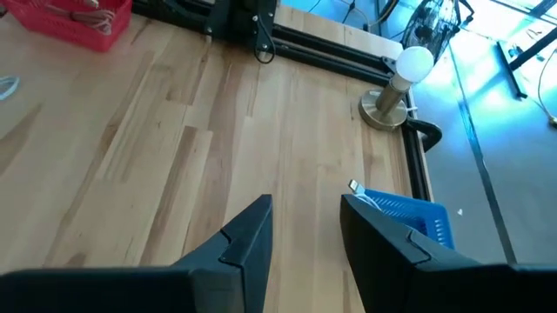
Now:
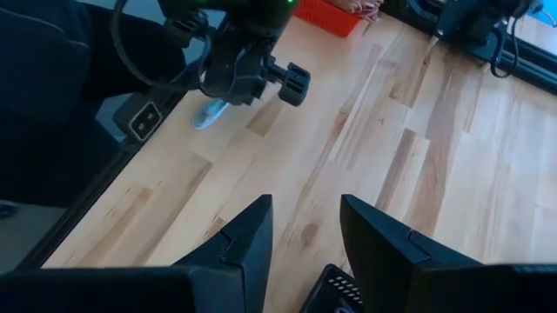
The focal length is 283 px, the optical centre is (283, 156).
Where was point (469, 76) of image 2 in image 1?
[248, 65]
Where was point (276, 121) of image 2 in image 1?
[21, 153]
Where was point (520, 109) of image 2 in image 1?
[297, 85]
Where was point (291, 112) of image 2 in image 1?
[43, 138]
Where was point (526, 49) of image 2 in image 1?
[292, 34]
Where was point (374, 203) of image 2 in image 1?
[155, 209]
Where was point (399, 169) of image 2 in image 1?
[182, 167]
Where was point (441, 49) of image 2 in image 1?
[218, 46]
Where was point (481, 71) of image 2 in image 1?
[259, 59]
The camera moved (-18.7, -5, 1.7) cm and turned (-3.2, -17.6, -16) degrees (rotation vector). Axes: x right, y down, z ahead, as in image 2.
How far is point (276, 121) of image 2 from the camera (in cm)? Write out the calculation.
In image 1: (21, 153)
Lens distortion: small
With the camera's turn undone = (21, 153) rotated by (3.2, 17.6, 16) degrees = (158, 91)
Disparity in x = 158 - 276 = -118 px
Pixels from centre = 158 - 283 = -125 px
Depth = (focal length × move right - pixels from centre × move ahead) / disparity = (283 × (-18.7) - (-125) × 1.7) / (-118) = (-5292.1 - (-212.5)) / (-118) = -5079.6 / (-118) = 43.0 cm
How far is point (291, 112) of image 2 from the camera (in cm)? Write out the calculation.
In image 1: (43, 138)
Lens distortion: small
With the camera's turn undone = (43, 138) rotated by (3.2, 17.6, 16) degrees = (175, 82)
Disparity in x = 175 - 291 = -116 px
Pixels from centre = 175 - 283 = -108 px
Depth = (focal length × move right - pixels from centre × move ahead) / disparity = (283 × (-18.7) - (-108) × 1.7) / (-116) = (-5292.1 - (-183.6)) / (-116) = -5108.5 / (-116) = 44.0 cm
